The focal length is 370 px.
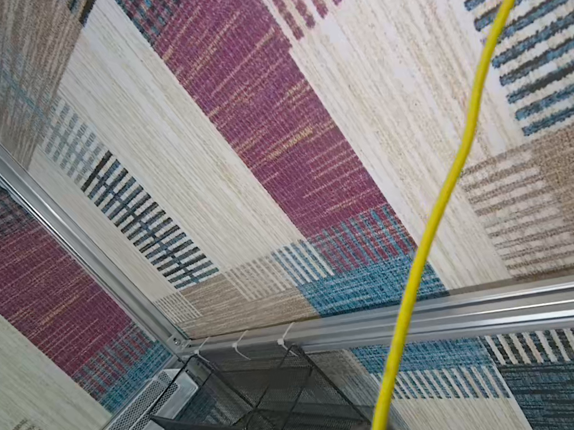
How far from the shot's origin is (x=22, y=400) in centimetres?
71.6

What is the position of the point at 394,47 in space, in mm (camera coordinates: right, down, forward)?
(84, -120, 284)

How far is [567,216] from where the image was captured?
27.5 centimetres

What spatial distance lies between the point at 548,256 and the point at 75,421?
809mm

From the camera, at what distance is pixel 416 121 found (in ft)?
1.00

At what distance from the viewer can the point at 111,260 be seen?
0.81 metres

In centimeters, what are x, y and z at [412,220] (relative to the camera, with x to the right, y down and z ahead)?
(12.9, 0.5, 36.5)

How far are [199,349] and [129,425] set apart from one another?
0.17 m

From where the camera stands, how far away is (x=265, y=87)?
0.37 meters

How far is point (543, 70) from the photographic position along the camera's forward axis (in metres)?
0.23

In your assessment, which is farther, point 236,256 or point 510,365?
point 236,256

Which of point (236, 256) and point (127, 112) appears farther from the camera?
point (236, 256)

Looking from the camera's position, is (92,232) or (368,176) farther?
(92,232)

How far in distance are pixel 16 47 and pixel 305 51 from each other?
0.41 meters

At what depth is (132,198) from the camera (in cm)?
62.7

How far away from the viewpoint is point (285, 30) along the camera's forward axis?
1.075 feet

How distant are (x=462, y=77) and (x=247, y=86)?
0.666 ft
